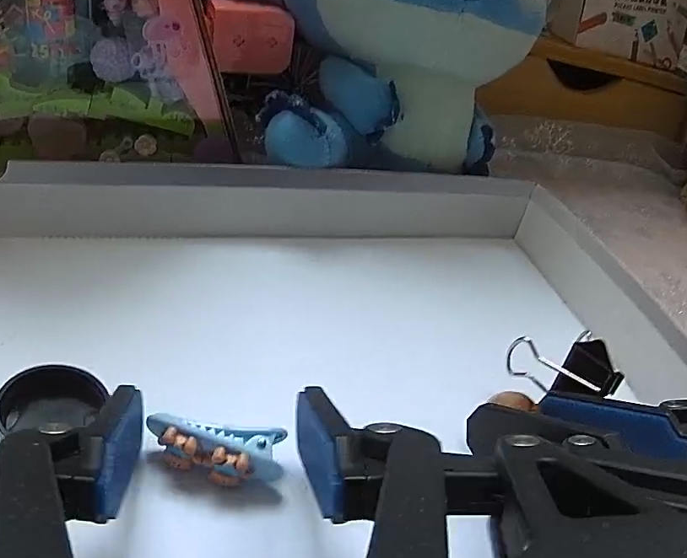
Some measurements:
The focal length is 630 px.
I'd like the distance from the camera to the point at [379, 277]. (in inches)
roughly 10.6 in
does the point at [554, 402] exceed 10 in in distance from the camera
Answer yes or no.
no
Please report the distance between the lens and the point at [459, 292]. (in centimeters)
roughly 27.4 cm
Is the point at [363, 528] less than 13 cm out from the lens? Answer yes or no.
no
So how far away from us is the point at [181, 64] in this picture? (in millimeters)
roughly 254 mm
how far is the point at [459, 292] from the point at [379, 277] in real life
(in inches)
roughly 1.4 in
